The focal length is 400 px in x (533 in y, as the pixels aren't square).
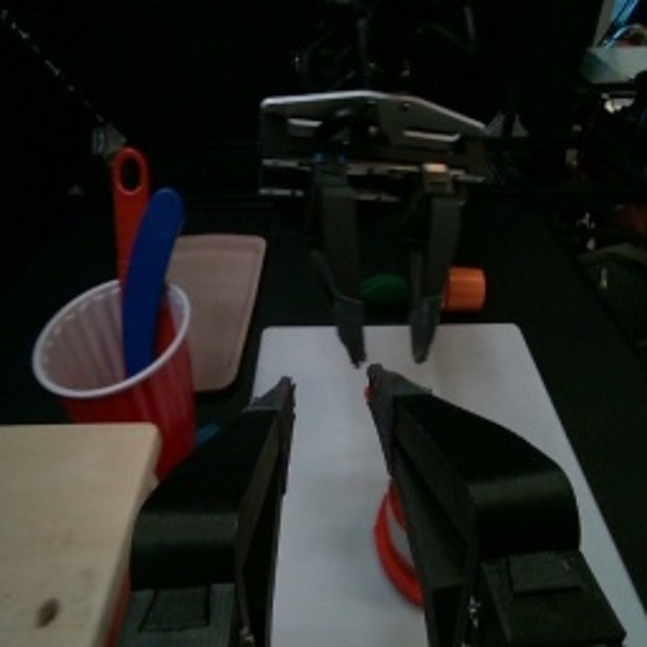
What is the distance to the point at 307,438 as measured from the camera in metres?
0.328

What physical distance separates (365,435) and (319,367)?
0.074 metres

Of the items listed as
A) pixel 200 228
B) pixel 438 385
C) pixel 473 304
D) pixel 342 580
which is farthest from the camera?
pixel 200 228

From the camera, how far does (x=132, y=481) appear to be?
0.189 m

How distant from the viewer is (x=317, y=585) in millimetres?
256

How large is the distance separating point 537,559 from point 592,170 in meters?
0.689

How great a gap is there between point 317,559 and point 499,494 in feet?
0.717

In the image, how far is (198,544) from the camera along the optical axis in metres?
0.069

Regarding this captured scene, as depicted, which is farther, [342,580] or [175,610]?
[342,580]

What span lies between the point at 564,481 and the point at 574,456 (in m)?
0.285

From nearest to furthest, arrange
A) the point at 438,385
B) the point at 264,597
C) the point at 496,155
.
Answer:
the point at 264,597, the point at 438,385, the point at 496,155

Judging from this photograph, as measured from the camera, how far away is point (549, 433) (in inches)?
12.71

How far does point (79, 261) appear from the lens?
513 mm

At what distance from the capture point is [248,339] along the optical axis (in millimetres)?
406

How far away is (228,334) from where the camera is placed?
0.408 m

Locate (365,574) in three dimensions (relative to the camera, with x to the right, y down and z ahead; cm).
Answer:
(2.6, 12.2, 25.9)

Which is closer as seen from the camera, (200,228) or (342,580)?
(342,580)

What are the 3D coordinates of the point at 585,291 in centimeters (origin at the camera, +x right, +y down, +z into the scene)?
(28.9, -3.1, 43.7)

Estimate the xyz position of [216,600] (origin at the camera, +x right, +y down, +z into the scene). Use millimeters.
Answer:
(-19, 36, 69)

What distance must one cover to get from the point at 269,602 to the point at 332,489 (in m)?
0.203

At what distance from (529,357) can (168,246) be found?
1.078 ft

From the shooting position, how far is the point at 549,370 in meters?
0.367
